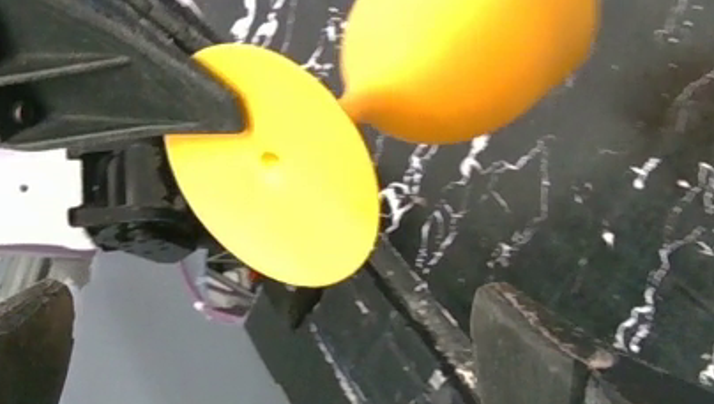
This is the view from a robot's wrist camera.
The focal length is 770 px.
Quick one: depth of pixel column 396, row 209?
About 48.3 centimeters
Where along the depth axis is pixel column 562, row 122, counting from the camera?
About 39.6 centimeters
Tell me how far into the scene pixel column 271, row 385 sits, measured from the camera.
About 56.6 centimeters
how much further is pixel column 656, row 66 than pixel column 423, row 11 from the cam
About 10.0 centimeters
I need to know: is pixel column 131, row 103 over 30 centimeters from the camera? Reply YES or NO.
NO
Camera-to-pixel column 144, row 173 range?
About 49.0 centimeters
